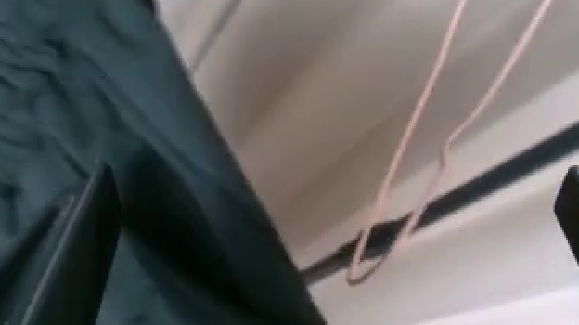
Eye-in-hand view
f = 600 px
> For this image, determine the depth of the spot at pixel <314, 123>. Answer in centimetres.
roughly 105 centimetres
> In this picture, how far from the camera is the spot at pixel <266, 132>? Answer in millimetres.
roughly 1178 millimetres
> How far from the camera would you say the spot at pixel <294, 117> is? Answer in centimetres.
roughly 109 centimetres
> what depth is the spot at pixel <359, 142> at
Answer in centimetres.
roughly 99 centimetres
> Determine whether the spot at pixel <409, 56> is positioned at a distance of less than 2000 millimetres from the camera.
yep
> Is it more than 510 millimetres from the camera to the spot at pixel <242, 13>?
yep
